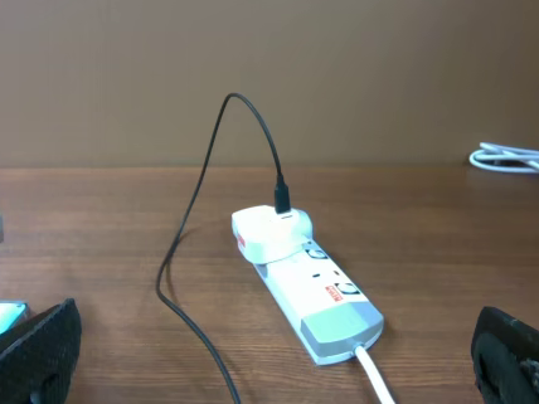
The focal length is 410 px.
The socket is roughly 6.6 centimeters across.
